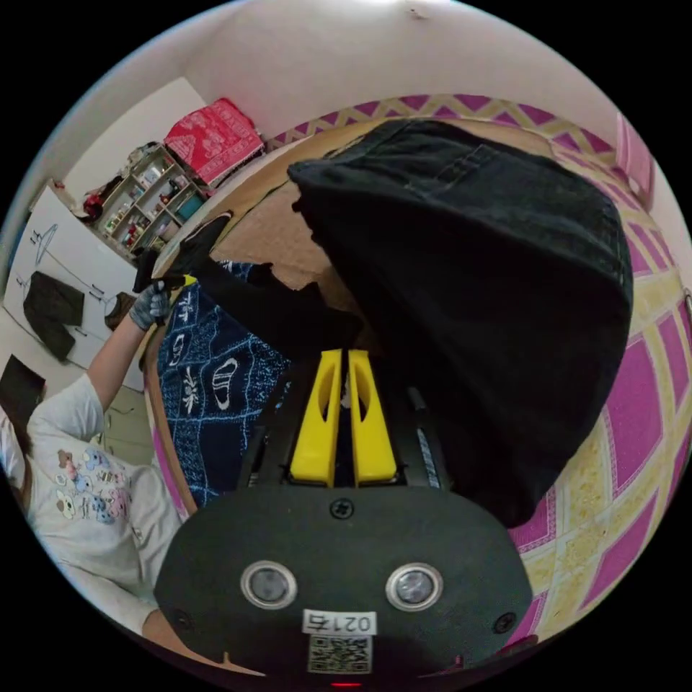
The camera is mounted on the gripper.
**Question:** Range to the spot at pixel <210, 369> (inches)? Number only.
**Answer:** 12.0

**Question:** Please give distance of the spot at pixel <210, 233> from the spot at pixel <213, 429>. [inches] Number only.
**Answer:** 29.9

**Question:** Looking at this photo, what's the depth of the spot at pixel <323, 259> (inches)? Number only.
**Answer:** 13.2

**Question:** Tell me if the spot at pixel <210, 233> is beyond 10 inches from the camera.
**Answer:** Yes

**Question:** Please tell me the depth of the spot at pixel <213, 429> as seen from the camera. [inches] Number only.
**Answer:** 10.2

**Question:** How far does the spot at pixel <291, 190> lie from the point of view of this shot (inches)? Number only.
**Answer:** 21.0

